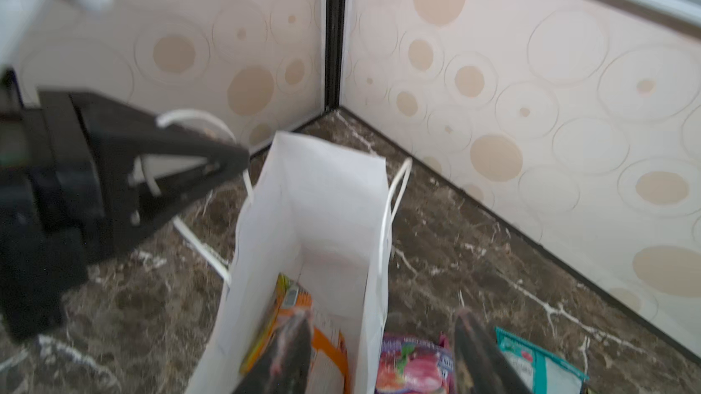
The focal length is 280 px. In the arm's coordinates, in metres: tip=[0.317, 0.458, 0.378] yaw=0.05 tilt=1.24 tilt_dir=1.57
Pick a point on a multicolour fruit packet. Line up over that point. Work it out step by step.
Multicolour fruit packet: at (416, 392)
Where the gripper would land: below the picture
Gap right in the picture: about 0.096 m
Gap up in the picture: about 0.025 m
Picture right, in the arm's axes = (cos(yaw), sin(yaw)) = (cos(0.05), sin(0.05)) = (0.999, 0.050)
Picture up, in the arm's axes = (-sin(yaw), cos(yaw)) = (-0.050, 0.999)
Move = gap right * picture right + gap up * picture up = 0.096 * (0.999, 0.050) + 0.025 * (-0.050, 0.999) = (0.095, 0.030) m
New position = tip + move = (0.317, 0.458) + (0.095, 0.030) = (0.412, 0.488) m
Length of the move = sqrt(0.095^2 + 0.030^2) = 0.100 m
Lined up before moving (within 0.02 m)? 0.100 >= 0.02, so no
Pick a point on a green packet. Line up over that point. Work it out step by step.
Green packet: at (550, 376)
Where the gripper would land: below the picture
Gap right in the picture: about 0.292 m
Gap up in the picture: about 0.043 m
Picture right, in the arm's axes = (cos(yaw), sin(yaw)) = (cos(0.05), sin(0.05)) = (0.999, 0.050)
Picture up, in the arm's axes = (-sin(yaw), cos(yaw)) = (-0.050, 0.999)
Move = gap right * picture right + gap up * picture up = 0.292 * (0.999, 0.050) + 0.043 * (-0.050, 0.999) = (0.290, 0.058) m
New position = tip + move = (0.317, 0.458) + (0.290, 0.058) = (0.607, 0.516) m
Length of the move = sqrt(0.290^2 + 0.058^2) = 0.296 m
Lined up before moving (within 0.02 m)? 0.296 >= 0.02, so no
